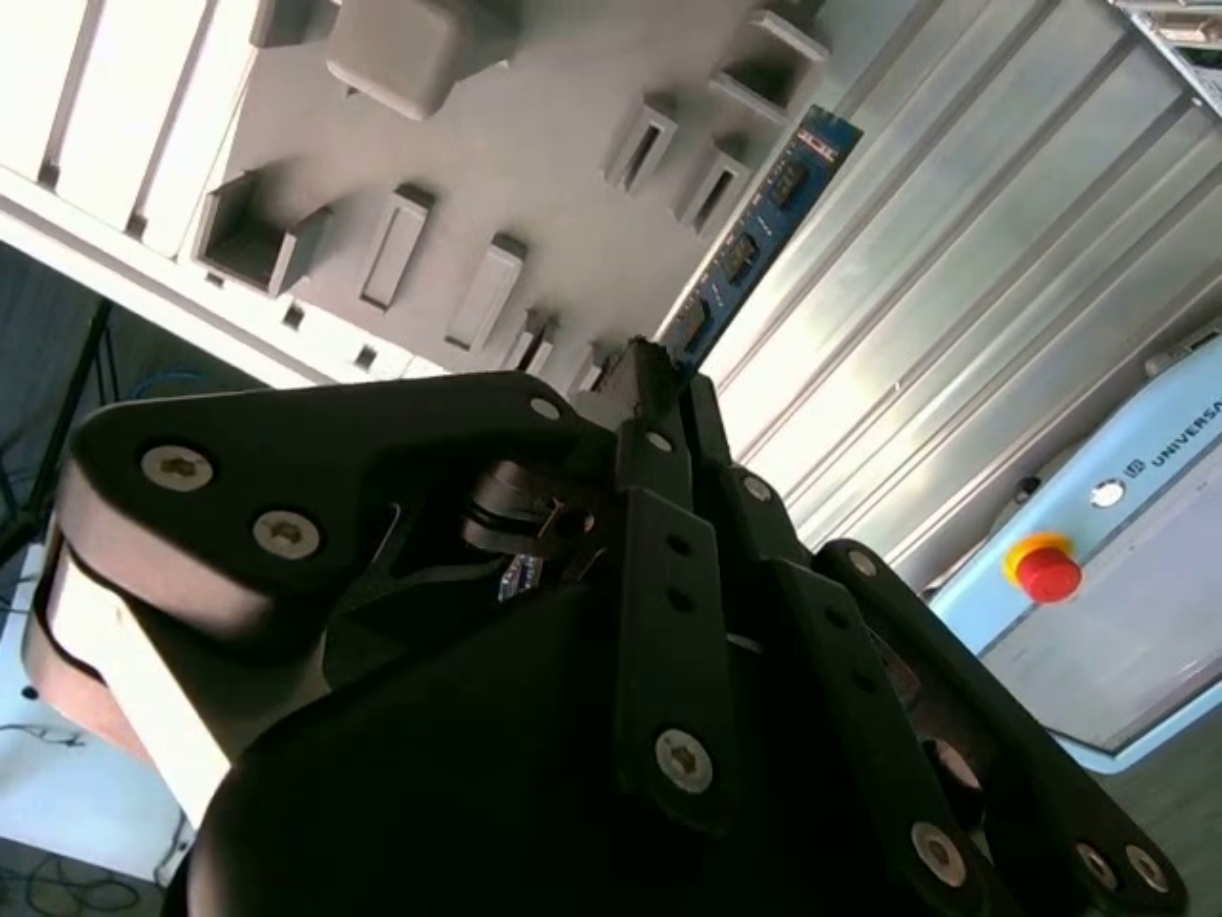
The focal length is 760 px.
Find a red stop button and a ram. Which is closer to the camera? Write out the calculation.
Red stop button: at (1043, 568), depth ≈ 38.8 cm
Ram: at (764, 203), depth ≈ 14.9 cm
Comparison: 14.9 < 38.8
Answer: ram
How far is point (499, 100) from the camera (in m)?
0.319
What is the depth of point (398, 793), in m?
0.060
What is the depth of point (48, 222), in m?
0.357
